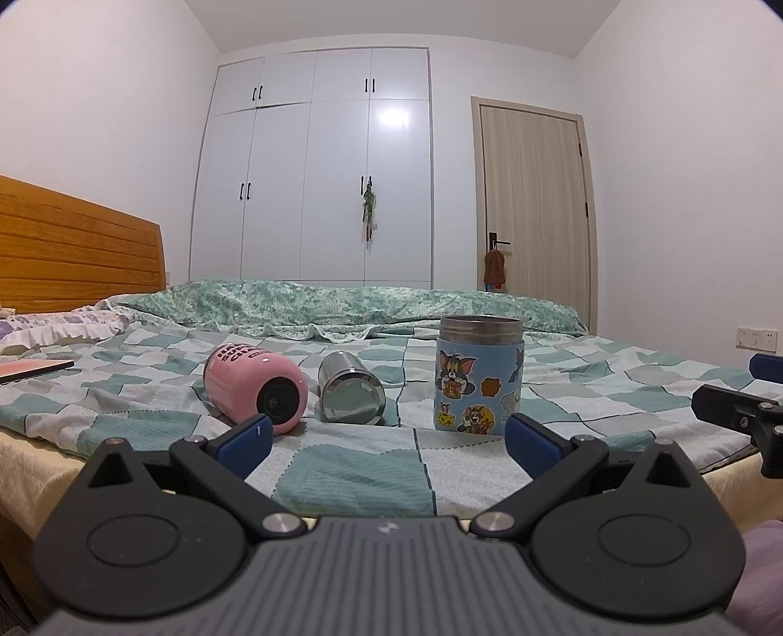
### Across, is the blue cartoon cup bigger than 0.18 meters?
No

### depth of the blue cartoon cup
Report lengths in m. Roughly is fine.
0.29 meters

